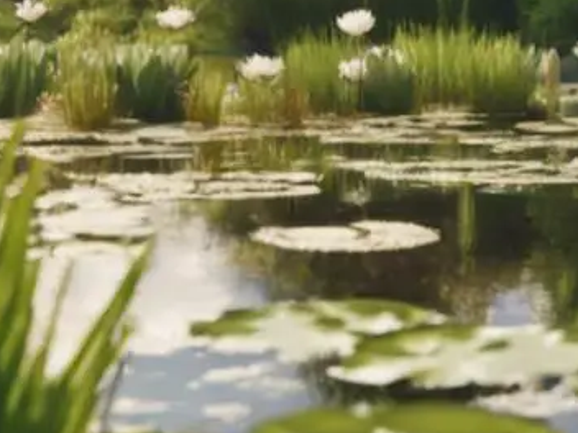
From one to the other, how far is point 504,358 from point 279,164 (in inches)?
147

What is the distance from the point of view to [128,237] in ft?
14.3

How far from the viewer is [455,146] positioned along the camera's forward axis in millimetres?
7243

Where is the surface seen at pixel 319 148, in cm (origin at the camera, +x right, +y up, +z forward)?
(15, 34, 730)

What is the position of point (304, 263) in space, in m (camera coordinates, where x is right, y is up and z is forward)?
(0.04, -0.13, 4.00)

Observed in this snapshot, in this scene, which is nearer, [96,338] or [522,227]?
[96,338]

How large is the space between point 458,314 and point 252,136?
479 cm

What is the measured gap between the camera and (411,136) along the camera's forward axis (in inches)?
307

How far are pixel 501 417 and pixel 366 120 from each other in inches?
264

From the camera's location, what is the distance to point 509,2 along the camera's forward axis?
15.7m

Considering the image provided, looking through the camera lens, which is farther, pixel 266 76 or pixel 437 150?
pixel 266 76

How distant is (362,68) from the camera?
9.41m

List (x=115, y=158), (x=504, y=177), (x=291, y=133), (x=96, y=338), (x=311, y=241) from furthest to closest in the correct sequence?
1. (x=291, y=133)
2. (x=115, y=158)
3. (x=504, y=177)
4. (x=311, y=241)
5. (x=96, y=338)

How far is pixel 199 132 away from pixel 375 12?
9838 millimetres

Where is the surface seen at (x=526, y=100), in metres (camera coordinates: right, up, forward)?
(1.58, 0.77, 9.76)

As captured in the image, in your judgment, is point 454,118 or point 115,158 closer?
point 115,158

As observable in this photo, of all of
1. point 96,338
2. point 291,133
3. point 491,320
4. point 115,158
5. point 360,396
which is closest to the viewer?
point 96,338

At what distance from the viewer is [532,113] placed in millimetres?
9650

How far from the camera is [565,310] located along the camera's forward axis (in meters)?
3.35

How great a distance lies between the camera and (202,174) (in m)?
6.03

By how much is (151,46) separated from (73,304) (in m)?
6.06

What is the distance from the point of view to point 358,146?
24.3 feet

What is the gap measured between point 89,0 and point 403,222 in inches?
864
